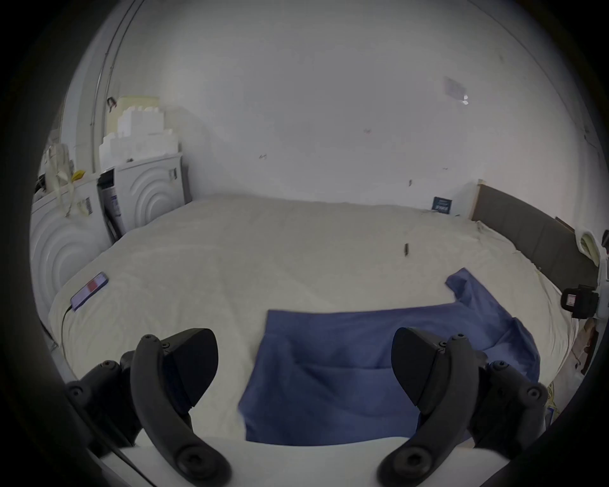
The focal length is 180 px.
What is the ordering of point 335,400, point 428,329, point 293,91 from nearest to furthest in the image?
1. point 335,400
2. point 428,329
3. point 293,91

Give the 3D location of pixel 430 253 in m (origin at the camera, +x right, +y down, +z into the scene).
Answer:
(0.447, 0.033, 0.543)

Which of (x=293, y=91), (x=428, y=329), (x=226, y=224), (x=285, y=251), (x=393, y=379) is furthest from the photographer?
(x=293, y=91)

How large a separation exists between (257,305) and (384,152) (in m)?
1.105

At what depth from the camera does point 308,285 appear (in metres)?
0.399

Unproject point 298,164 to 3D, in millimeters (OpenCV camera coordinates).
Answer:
(-40, -500, 1057)

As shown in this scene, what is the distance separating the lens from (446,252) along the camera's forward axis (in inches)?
21.64

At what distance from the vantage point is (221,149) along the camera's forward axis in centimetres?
104.4

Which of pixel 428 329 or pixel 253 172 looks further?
pixel 253 172

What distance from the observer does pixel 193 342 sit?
6.7cm

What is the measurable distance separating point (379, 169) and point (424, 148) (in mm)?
366

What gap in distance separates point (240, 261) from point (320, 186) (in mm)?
815

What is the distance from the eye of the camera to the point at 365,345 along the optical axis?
26.4 cm

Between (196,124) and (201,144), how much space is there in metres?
0.166

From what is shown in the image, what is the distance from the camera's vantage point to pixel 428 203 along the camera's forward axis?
1065 mm

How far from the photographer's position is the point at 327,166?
1045mm

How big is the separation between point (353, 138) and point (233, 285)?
3.391 ft

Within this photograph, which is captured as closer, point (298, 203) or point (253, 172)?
point (298, 203)

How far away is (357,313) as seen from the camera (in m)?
0.325

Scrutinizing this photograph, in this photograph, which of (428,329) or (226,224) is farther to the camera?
(226,224)

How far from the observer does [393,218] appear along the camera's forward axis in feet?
2.735

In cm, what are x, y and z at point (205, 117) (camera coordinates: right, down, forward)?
(-70.1, -89.5, 93.0)

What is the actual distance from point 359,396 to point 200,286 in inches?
15.27
